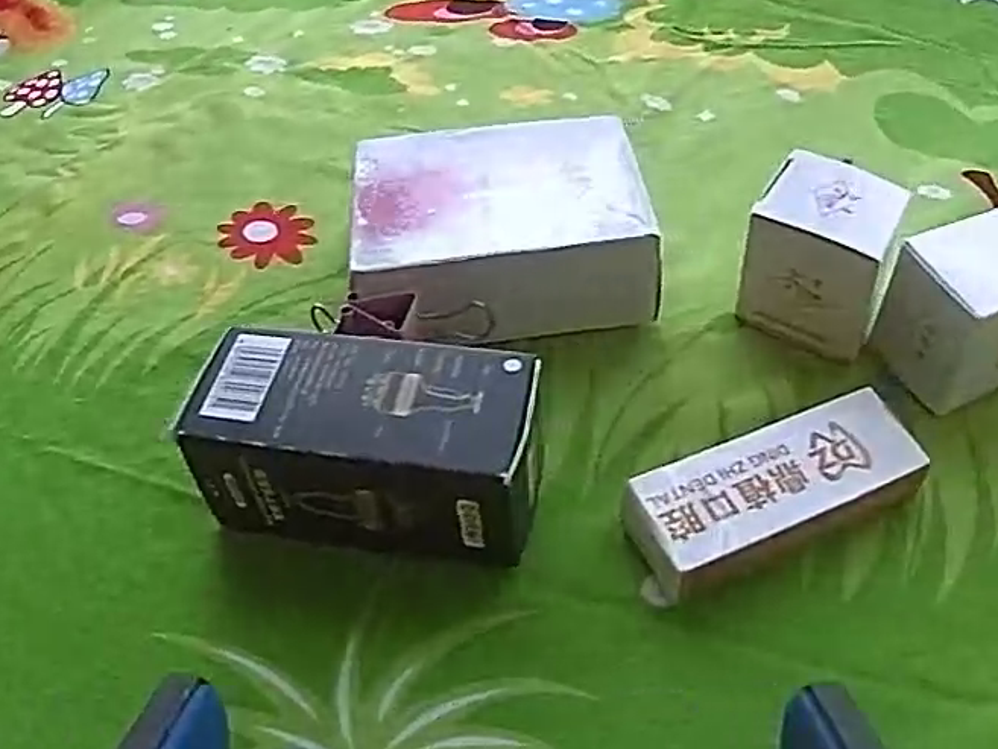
Is the black box seen at (378,444) narrow enough for the robot's fingers, which open to 3.7 in? yes
The black box seen at (378,444) is the destination. Which way should the narrow white barcoded box seen at (749,499) be pushed: left or right? left
